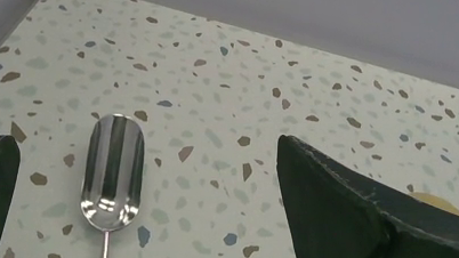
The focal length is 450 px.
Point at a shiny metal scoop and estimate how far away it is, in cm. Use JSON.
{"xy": [113, 171], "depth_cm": 42.1}
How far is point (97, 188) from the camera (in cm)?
41.3
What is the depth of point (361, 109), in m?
0.636
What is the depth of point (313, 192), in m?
0.113
